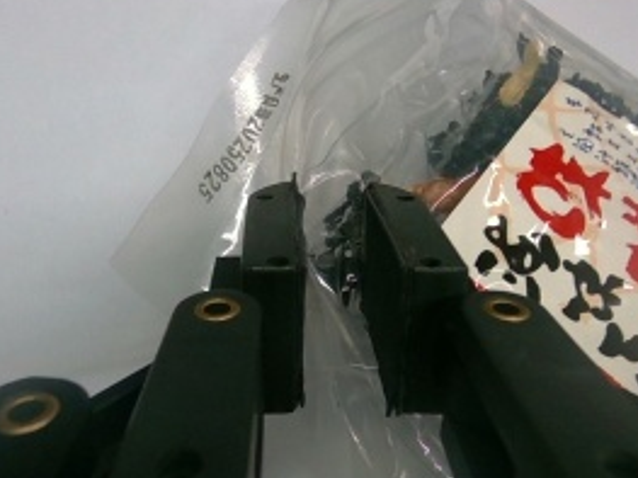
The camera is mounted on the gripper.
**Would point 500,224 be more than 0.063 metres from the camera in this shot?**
Yes.

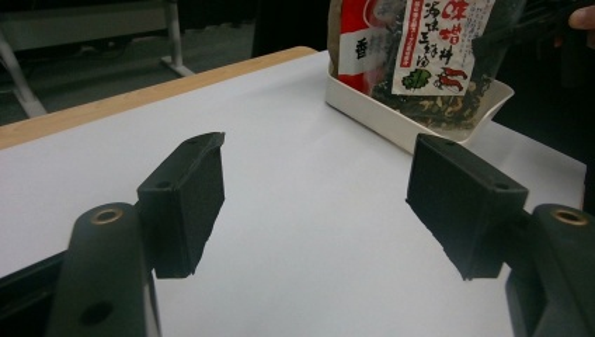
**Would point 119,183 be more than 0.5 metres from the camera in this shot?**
No.

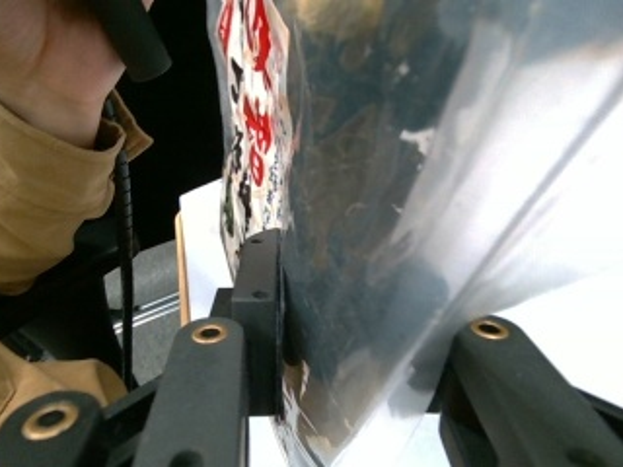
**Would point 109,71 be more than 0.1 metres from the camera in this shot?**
Yes.

